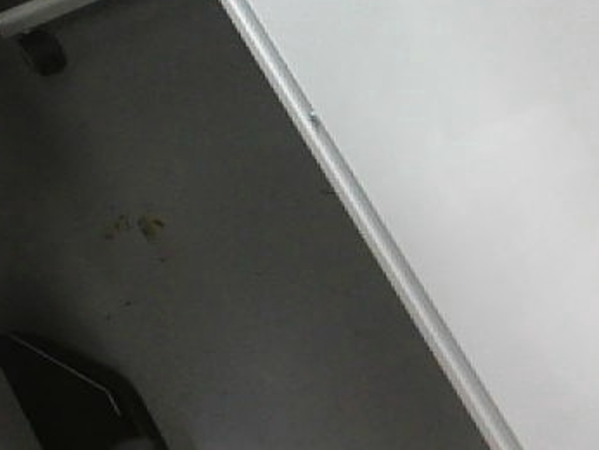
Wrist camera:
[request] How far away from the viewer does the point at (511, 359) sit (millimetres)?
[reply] Looks like 402mm.
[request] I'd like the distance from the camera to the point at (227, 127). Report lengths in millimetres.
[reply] About 1244mm from the camera.
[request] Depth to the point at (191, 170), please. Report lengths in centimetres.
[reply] Roughly 122.0cm from the viewpoint.
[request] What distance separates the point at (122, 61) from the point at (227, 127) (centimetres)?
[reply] 17.9cm or so.
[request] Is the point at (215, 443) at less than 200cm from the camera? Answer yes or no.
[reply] Yes.
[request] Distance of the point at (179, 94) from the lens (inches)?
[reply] About 49.6in.
